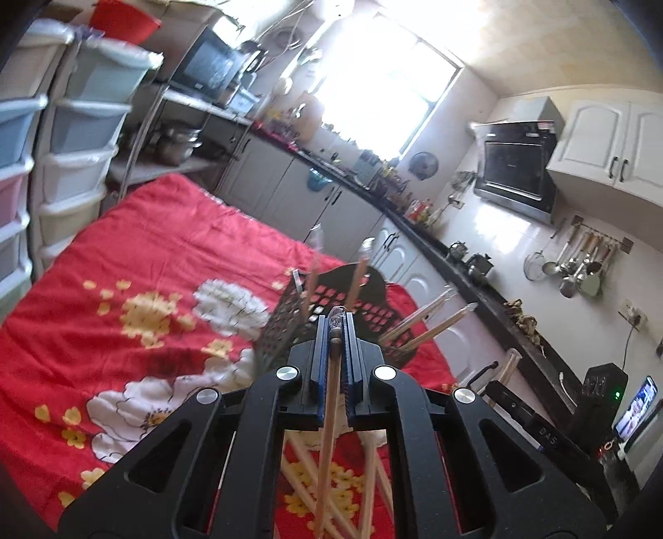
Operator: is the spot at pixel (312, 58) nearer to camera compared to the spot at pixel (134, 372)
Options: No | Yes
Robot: No
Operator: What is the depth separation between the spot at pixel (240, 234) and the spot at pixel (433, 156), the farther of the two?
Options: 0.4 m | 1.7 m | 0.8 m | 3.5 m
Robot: 1.7 m
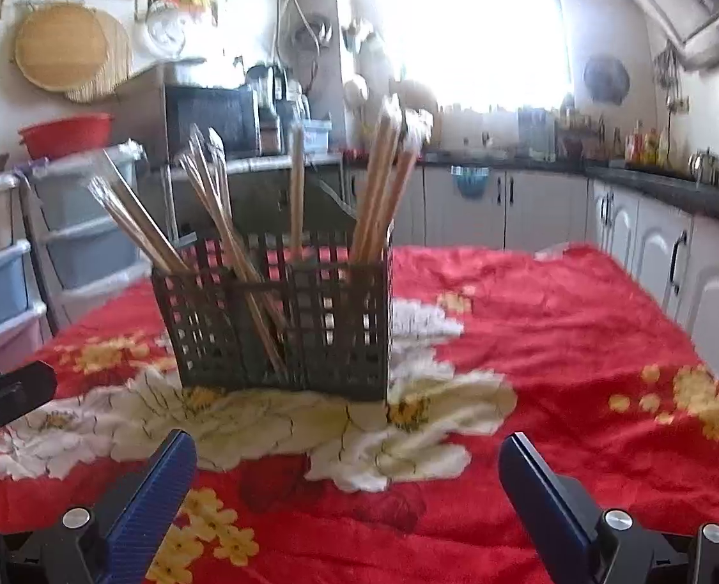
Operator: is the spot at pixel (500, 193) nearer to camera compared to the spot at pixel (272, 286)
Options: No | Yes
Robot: No
